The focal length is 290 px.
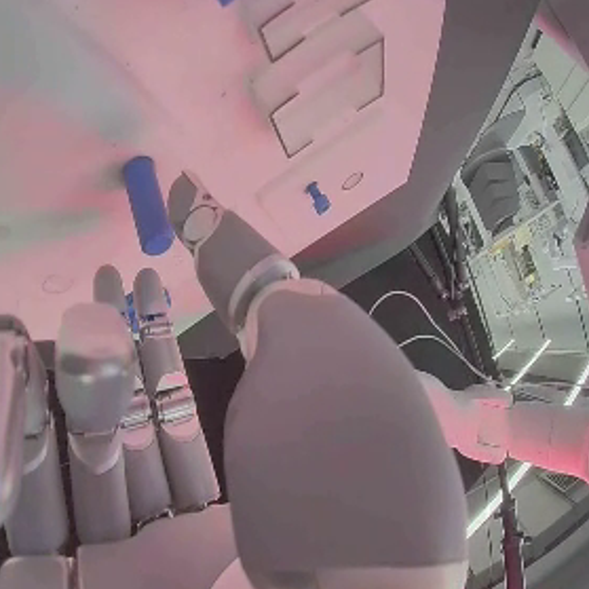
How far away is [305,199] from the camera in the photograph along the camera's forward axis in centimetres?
25.6

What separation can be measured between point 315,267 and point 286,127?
0.333 m

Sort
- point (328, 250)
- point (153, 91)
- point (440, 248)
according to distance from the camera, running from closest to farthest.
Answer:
point (153, 91)
point (328, 250)
point (440, 248)

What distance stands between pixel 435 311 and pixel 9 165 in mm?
864

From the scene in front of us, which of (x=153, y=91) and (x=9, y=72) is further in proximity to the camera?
(x=153, y=91)

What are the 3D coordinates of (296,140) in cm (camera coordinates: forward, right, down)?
(15.9, 0.4, -7.1)

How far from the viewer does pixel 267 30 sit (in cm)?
10.2

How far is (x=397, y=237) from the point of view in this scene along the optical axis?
1.977 feet

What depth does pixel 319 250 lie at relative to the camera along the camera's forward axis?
40.8 cm

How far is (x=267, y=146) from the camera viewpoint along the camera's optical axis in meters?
0.179

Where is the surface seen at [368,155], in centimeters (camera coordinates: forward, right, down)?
(25.0, 6.9, -10.0)

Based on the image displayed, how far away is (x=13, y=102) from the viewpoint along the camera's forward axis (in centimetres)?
6.4

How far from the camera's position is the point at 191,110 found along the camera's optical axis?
0.413ft

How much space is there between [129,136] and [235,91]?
55mm

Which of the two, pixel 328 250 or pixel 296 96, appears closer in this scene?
pixel 296 96

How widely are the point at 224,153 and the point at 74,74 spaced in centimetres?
9.5

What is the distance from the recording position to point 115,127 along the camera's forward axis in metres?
0.106

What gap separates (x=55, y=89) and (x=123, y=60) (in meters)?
0.028

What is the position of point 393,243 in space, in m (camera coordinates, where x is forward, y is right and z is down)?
(0.623, 0.219, -0.091)

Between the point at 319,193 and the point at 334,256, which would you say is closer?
the point at 319,193

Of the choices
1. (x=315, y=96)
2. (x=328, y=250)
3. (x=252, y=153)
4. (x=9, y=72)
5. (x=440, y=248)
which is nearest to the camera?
(x=9, y=72)

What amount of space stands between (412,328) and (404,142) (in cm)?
57.3

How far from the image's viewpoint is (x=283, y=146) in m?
0.157
